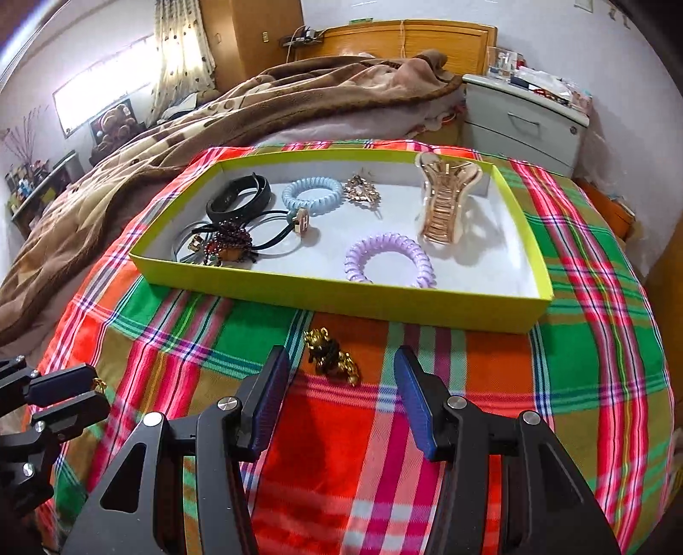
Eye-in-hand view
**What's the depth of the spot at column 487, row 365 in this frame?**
I'd say 115 mm.

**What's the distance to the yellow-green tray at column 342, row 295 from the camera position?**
124 mm, roughly.

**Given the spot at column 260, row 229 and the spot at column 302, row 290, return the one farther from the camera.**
I'd go with the spot at column 260, row 229.

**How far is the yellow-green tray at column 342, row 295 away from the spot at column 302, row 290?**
Straight line: 20 mm.

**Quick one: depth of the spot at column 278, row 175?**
The spot at column 278, row 175 sits about 241 mm away.

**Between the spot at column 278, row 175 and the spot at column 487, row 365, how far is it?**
My estimate is 239 mm.

